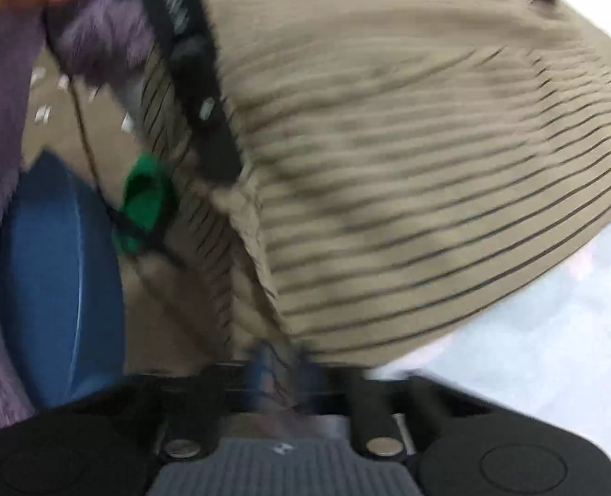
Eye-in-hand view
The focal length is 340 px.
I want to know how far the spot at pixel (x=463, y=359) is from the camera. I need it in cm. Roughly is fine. 14
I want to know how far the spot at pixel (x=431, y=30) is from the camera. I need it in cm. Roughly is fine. 21
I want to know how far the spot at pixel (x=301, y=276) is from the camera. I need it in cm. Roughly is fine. 16
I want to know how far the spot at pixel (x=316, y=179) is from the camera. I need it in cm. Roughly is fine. 17
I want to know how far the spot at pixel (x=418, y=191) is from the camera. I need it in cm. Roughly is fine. 17
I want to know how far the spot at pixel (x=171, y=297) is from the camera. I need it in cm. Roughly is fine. 61
